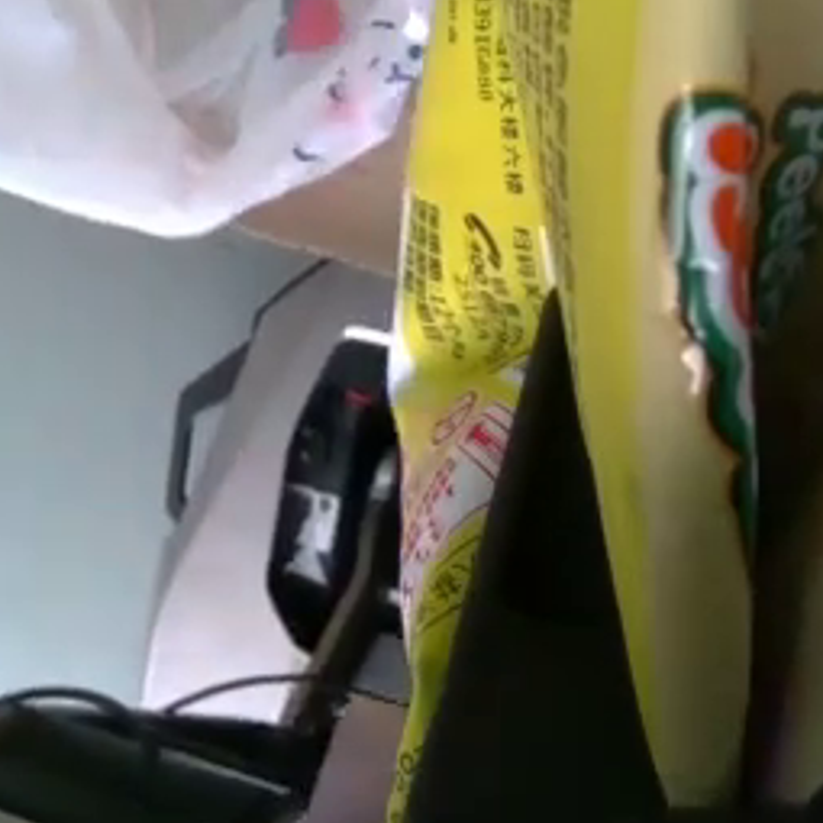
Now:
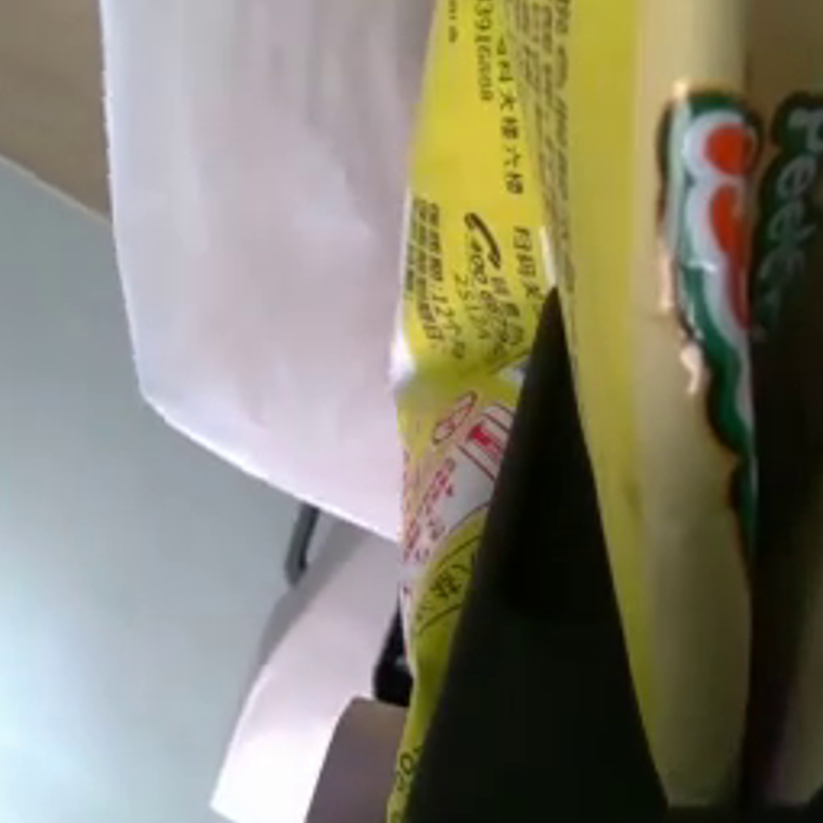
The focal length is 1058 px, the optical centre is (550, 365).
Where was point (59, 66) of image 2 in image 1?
out of view
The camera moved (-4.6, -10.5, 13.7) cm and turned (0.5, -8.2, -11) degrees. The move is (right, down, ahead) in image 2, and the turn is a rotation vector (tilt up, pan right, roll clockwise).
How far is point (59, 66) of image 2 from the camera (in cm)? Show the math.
In image 1: out of view, so can't triangulate
Depth ≈ 33.7 cm
